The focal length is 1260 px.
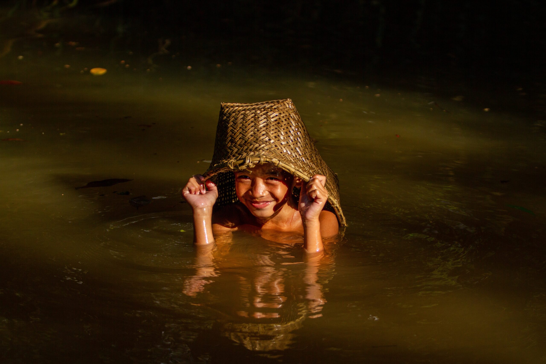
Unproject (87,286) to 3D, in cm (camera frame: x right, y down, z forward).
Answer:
(-87, 49, 595)

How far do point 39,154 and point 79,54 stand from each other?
7877 millimetres

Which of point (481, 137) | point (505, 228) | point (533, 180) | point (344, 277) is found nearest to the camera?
point (344, 277)

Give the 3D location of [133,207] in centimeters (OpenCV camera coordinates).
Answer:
(-90, 16, 814)

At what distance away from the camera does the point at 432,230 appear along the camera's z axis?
7512 millimetres

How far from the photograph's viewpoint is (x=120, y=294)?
5.80 m

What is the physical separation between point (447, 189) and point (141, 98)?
5624mm

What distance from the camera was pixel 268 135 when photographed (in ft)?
22.0

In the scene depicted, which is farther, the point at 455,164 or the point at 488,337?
the point at 455,164

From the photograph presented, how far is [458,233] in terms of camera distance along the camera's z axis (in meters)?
7.39

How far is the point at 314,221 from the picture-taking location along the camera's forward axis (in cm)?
677

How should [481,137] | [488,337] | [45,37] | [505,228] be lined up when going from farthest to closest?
[45,37] → [481,137] → [505,228] → [488,337]

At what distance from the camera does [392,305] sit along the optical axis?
5719 millimetres

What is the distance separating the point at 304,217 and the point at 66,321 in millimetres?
1839

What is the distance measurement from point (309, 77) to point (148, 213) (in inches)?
325

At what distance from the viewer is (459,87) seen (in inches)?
594

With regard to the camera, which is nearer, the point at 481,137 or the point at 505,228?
the point at 505,228

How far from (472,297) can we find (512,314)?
36 centimetres

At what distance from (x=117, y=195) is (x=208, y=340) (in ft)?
11.9

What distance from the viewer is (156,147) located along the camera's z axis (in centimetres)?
1070

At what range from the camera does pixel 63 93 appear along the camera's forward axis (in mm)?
13836

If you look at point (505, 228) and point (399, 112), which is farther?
point (399, 112)

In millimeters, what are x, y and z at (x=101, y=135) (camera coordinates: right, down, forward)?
(-1523, -416, 11211)
